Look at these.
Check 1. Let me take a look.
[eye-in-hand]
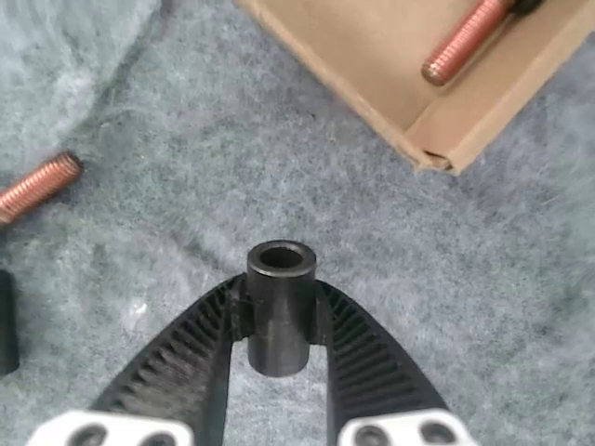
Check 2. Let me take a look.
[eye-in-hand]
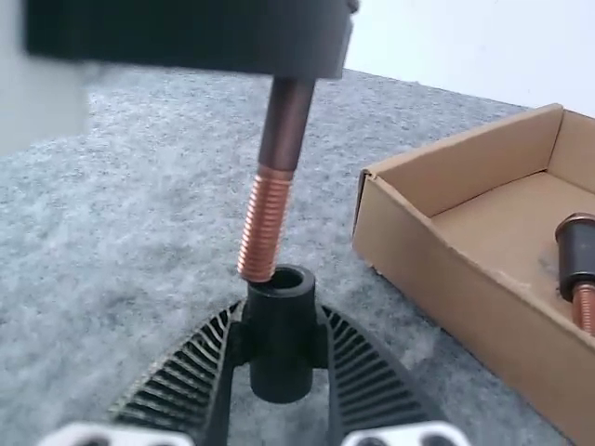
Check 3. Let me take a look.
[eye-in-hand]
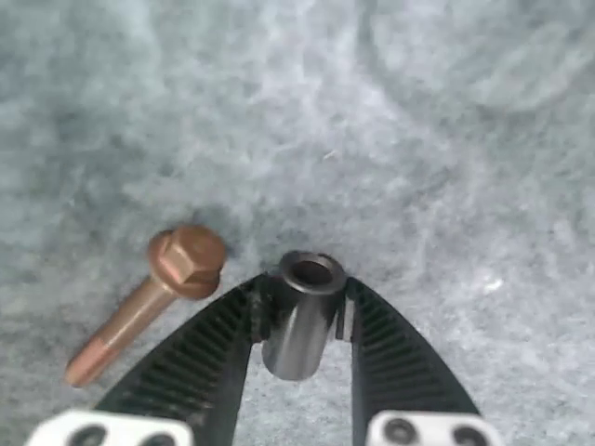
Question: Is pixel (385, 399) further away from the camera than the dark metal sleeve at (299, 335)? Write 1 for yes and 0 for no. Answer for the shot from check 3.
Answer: 0

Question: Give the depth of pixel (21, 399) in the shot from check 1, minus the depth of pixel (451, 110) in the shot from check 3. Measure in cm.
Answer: 6

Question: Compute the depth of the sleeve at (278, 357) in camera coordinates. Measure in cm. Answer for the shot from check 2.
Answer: 11

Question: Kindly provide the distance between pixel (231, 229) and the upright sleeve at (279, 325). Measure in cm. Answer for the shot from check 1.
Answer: 4

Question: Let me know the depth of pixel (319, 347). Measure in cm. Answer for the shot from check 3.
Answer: 12

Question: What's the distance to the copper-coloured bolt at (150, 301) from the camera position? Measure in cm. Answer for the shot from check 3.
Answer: 11

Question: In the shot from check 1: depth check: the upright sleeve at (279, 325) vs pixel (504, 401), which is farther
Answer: pixel (504, 401)

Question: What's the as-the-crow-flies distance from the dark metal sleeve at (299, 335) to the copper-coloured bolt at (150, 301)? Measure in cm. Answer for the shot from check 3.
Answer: 4

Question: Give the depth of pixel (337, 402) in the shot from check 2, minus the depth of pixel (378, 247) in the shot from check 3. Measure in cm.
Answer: -3

